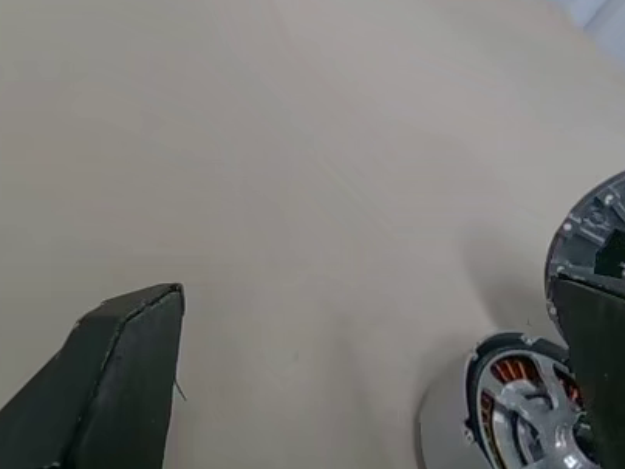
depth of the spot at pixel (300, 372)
From the viewpoint of this photo, the spot at pixel (300, 372) is 19.0 cm away.

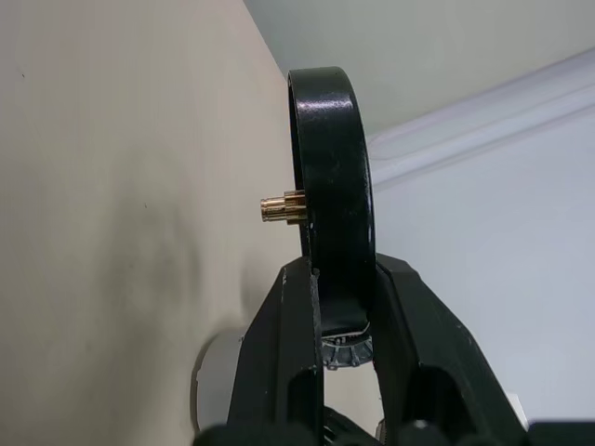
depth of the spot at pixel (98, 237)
From the viewpoint of this photo, the spot at pixel (98, 237) is 16.5 cm away.

